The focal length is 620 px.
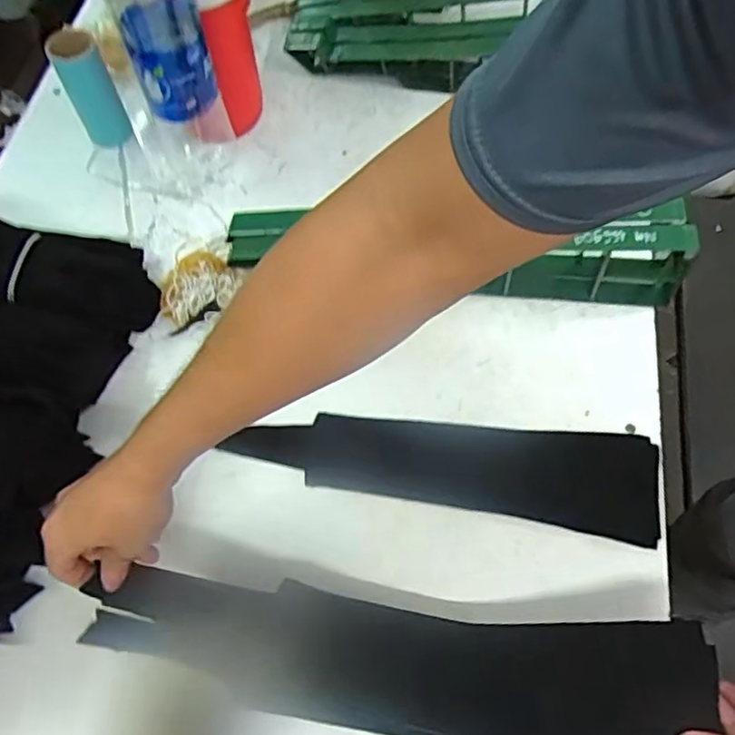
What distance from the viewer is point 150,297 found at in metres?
0.673

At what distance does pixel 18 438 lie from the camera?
527 millimetres

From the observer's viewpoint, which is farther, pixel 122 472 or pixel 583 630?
pixel 583 630

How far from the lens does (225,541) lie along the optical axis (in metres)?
0.586

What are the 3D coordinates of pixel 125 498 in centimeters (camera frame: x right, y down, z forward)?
(-16.4, 8.9, 41.6)

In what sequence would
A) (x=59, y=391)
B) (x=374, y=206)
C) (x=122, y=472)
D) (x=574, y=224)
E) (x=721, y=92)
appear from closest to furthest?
(x=721, y=92), (x=574, y=224), (x=374, y=206), (x=122, y=472), (x=59, y=391)

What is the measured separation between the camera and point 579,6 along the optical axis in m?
0.219

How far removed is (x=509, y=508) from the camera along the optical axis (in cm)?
60.1

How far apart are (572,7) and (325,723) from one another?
542 mm

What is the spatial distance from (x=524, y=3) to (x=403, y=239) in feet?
2.165

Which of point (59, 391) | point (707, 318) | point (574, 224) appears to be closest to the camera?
point (574, 224)

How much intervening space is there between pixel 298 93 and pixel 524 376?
0.514 m

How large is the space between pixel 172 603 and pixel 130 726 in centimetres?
12.6

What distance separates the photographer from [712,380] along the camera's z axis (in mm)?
1498

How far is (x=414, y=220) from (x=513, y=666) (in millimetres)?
375

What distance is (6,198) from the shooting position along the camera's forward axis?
782 millimetres

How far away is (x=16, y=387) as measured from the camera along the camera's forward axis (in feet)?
1.830

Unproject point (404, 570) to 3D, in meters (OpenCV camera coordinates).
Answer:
(0.035, 0.191, 0.580)

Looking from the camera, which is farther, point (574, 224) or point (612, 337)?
point (612, 337)

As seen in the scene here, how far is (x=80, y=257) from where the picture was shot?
2.155 feet

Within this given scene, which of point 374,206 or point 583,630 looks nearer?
point 374,206

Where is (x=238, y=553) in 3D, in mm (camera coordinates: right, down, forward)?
(-122, 176, 582)

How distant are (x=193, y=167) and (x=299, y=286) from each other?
0.536 metres
